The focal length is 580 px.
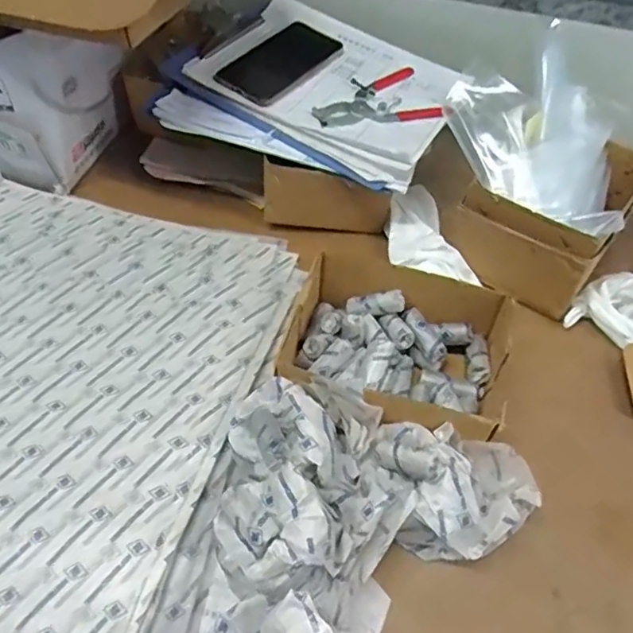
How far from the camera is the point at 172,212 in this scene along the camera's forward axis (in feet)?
2.538

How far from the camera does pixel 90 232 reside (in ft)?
2.312

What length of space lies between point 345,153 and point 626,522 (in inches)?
17.92

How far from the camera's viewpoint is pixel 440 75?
0.739 meters

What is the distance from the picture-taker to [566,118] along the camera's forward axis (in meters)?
0.686

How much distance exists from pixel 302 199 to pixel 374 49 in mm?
249

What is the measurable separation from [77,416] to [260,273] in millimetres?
247

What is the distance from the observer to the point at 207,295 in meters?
0.641

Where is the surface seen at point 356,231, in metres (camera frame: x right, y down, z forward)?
(0.050, -0.106, 0.720)

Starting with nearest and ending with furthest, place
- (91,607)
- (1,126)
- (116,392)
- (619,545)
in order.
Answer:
(91,607) → (619,545) → (116,392) → (1,126)

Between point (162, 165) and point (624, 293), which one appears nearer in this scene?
point (624, 293)

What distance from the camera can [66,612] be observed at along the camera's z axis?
17.38 inches

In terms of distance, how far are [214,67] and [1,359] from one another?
1.360 ft

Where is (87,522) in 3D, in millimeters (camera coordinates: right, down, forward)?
(-191, 172, 486)

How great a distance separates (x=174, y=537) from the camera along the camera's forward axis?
1.563 feet

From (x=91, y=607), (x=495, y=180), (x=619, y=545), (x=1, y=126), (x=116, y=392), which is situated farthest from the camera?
(x=1, y=126)

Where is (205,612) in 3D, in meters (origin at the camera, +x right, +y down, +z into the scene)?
(-0.088, 0.236, 0.464)

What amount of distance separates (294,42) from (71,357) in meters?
0.473

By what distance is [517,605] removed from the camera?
476 mm

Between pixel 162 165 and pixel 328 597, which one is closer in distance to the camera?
pixel 328 597

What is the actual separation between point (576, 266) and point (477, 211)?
116mm

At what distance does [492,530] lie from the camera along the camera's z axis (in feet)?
1.473
